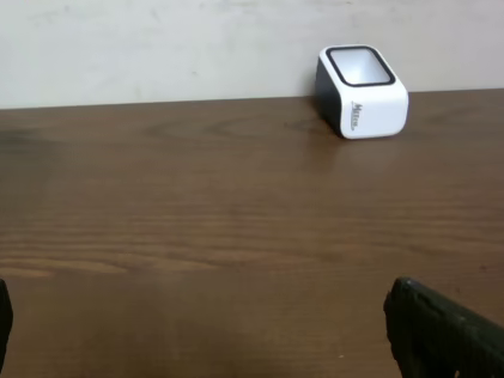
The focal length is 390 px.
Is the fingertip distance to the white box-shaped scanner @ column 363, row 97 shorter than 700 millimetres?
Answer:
yes
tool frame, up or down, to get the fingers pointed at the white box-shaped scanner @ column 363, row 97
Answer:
down
